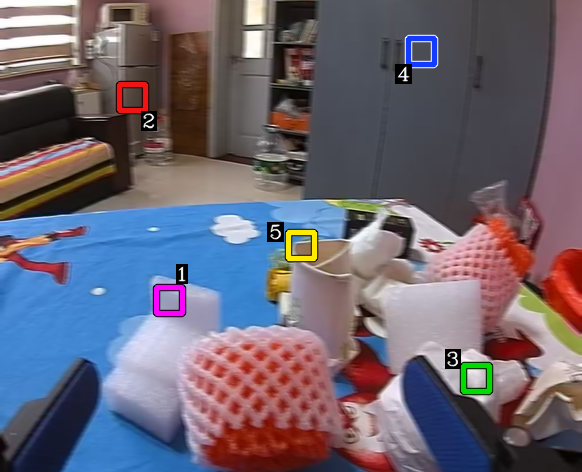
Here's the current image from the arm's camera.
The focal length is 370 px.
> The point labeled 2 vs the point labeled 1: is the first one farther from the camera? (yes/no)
yes
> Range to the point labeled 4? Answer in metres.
~1.517 m
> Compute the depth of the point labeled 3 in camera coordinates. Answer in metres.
~0.163 m
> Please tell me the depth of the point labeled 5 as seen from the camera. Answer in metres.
~0.258 m
